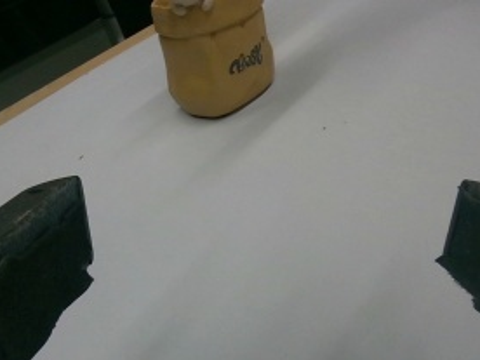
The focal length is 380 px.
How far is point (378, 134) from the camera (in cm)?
22.3
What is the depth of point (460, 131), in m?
0.21
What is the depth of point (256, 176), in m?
0.22
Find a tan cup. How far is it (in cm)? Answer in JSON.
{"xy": [218, 53], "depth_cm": 24.8}
